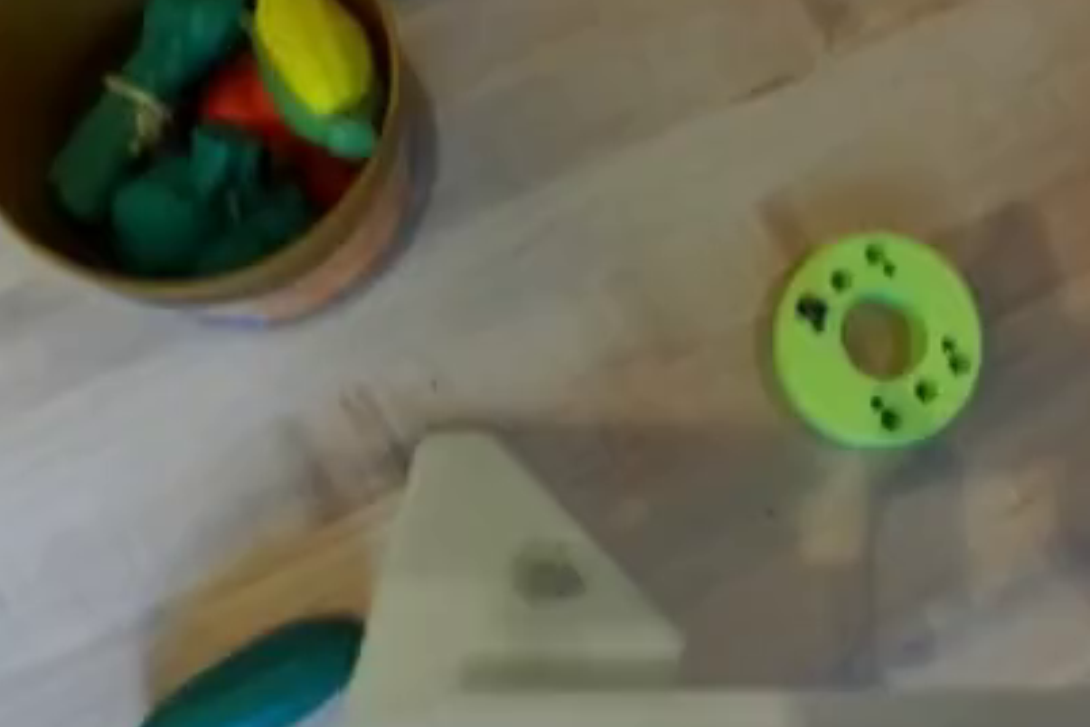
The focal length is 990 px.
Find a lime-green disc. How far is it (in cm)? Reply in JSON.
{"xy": [869, 410], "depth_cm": 40.4}
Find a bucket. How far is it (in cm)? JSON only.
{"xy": [50, 31], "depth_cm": 33.6}
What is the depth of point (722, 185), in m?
0.436
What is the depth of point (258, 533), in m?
0.386
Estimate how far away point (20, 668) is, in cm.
36.6
